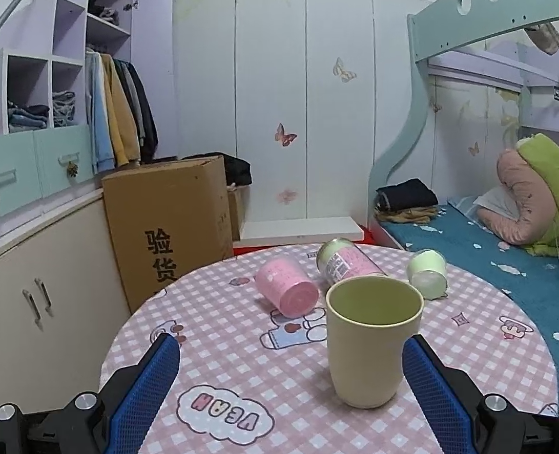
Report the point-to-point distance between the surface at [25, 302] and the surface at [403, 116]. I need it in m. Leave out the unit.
1.93
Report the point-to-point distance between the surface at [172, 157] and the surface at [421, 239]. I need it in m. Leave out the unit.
1.35
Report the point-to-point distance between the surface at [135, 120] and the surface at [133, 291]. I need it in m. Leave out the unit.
0.81
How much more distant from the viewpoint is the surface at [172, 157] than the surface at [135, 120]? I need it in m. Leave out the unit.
0.28
